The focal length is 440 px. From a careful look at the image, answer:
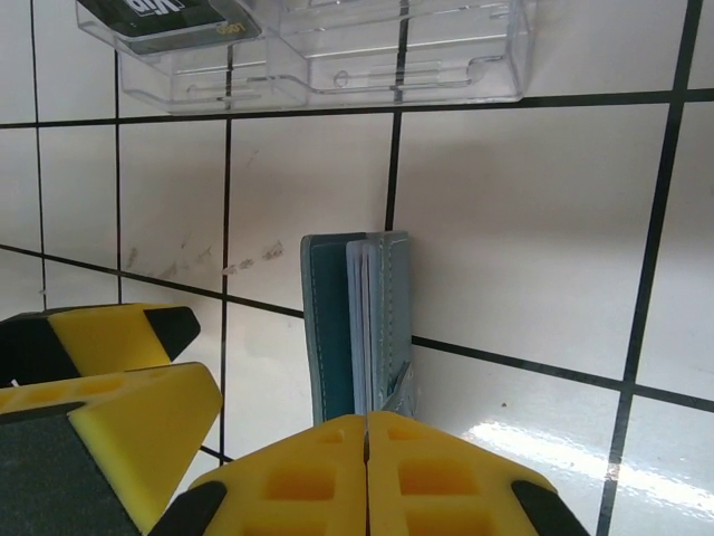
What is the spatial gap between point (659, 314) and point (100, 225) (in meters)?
0.325

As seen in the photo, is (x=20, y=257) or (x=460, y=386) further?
(x=20, y=257)

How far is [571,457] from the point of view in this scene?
0.554ft

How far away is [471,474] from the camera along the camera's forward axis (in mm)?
65

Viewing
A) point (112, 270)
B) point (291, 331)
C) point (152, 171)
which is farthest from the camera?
point (112, 270)

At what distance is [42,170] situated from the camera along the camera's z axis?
0.334m

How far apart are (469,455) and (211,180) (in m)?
0.220

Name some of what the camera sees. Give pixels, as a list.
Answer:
- credit cards (359, 324)
- clear rack (335, 67)
- dark card (167, 13)

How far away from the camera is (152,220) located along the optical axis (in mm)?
276

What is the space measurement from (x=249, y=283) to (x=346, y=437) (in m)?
0.175

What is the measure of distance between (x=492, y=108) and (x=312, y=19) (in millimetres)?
96

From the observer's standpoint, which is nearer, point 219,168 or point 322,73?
point 322,73

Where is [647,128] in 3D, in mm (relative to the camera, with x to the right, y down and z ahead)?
(98, -48, 146)

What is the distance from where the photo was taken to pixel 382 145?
19.5 centimetres

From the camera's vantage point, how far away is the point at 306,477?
0.232 ft

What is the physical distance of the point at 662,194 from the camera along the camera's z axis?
0.146 meters

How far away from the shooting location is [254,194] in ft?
0.764

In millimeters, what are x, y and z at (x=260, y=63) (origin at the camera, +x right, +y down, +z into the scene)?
(-49, -106, 221)
